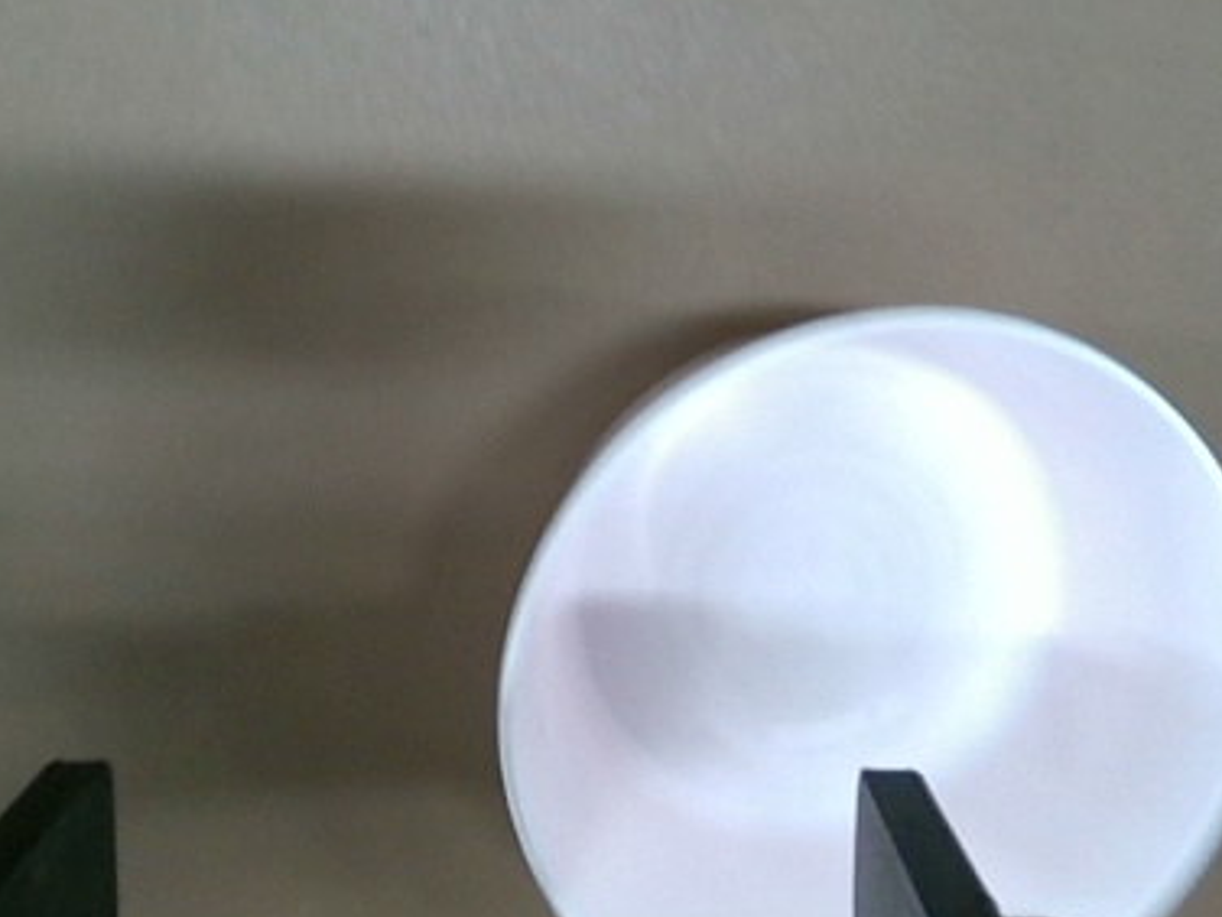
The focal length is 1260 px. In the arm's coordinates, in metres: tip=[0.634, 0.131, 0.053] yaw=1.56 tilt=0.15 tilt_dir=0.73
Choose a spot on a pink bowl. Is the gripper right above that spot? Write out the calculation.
Pink bowl: pixel (885, 677)
Spot straight below the gripper: (478, 642)
Error right in the picture ≈ 0.066 m
Error up in the picture ≈ -0.007 m
Picture right, in the arm's axes = (cos(yaw), sin(yaw)) = (cos(1.56), sin(1.56)) = (0.011, 1.000)
Picture up, in the arm's axes = (-sin(yaw), cos(yaw)) = (-1.000, 0.011)
Move = error right × picture right + error up × picture up = 0.066 × (0.011, 1.000) + (-0.007) × (-1.000, 0.011) = (0.008, 0.066) m
Goal = tip + move = (0.634, 0.131) + (0.008, 0.066) = (0.642, 0.197) m
Length of the move = √(0.008² + 0.066²) = 0.066 m
Lined up (within 0.02 m)? 0.066 ≥ 0.02, so no
